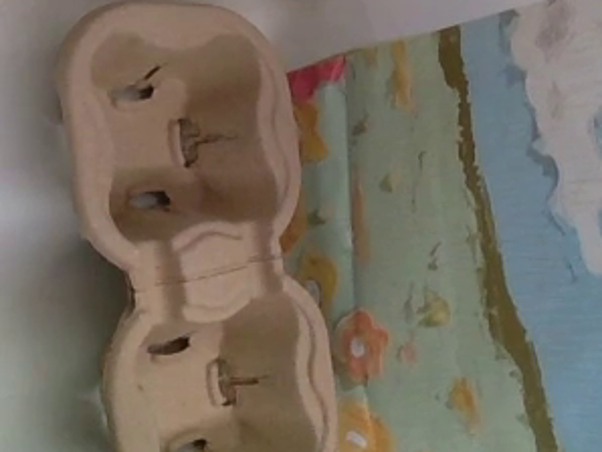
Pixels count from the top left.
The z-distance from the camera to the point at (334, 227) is 13.9 in.
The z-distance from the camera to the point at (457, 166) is 12.1 in.
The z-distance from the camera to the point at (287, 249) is 14.7 in.
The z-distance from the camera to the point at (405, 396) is 13.4 in.
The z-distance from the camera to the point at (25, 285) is 12.2 in.
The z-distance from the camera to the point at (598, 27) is 10.4 in.
